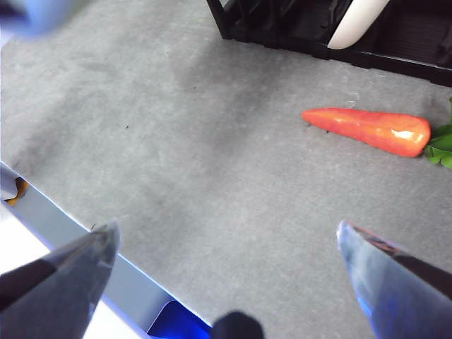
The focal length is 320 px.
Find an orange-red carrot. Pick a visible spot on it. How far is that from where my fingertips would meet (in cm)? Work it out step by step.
Where the fingertips would meet: pixel (231, 229), depth ≈ 13.4 cm
Orange-red carrot: pixel (402, 134), depth ≈ 31.8 cm
Ahead = object depth − fingertip depth = 31.8 − 13.4 = 18.4 cm
Right of the fingertips ≈ 17.0 cm
Down from the fingertips ≈ -6.0 cm
Distance = √(ahead² + right² + down²) = √(18.4² + 17.0² + (-6.0)²) = 25.8 cm
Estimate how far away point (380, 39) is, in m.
0.408
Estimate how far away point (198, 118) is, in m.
0.454
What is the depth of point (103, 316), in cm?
37.2
